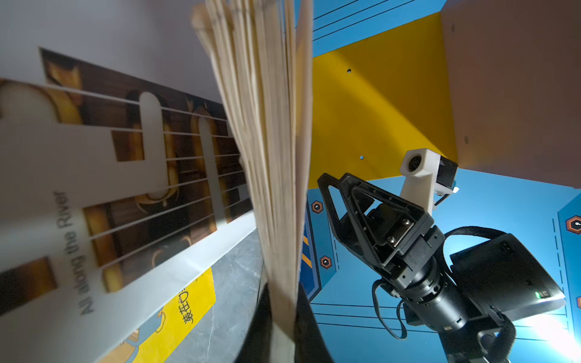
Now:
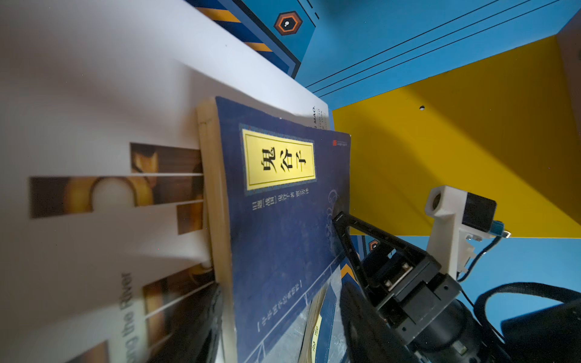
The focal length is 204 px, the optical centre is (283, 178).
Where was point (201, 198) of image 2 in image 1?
[140, 128]
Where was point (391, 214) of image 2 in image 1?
[328, 168]
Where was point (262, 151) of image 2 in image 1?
moved
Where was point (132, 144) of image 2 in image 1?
[42, 50]
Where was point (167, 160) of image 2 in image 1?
[93, 79]
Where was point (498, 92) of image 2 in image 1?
[403, 58]
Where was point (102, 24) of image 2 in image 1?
out of view
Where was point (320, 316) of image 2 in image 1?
hidden
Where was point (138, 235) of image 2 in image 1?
[68, 154]
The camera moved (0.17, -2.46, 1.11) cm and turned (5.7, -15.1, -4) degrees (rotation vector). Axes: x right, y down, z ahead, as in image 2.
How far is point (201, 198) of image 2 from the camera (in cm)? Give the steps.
Same point in image 1: (140, 128)
Lens distortion: small
Without the rotation = (140, 128) rotated by (-5.7, 15.1, 4) degrees = (213, 147)
Disparity in y = 147 − 198 = -51 px
Pixels from centre = 147 − 178 = -31 px
Depth = (focal length × move down − pixels from centre × move ahead) / disparity = (204 × (-2.46) − (-31) × 1.11) / (-51) = (-501.84 − (-34.41)) / (-51) = -467.43 / (-51) = 9.2 cm
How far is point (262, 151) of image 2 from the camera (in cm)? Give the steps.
Same point in image 1: it moved, so can't triangulate
Depth ≈ 11.8 cm
